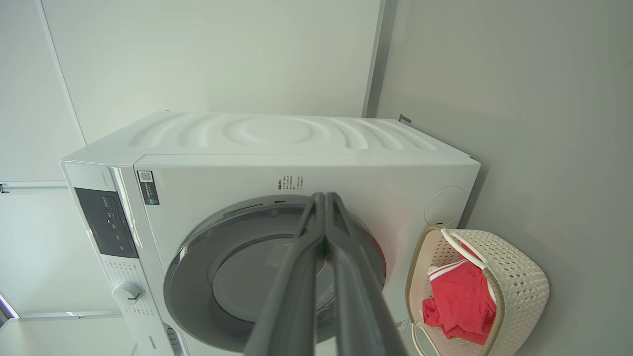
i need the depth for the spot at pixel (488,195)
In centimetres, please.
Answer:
53.0 cm.
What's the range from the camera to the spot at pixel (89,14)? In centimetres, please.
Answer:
71.0 cm.
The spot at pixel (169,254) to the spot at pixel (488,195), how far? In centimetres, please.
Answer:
67.4 cm.
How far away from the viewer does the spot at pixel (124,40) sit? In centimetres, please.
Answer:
75.8 cm.
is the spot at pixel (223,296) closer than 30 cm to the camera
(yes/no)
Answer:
No.
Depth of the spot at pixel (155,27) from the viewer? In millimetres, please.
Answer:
756 mm.
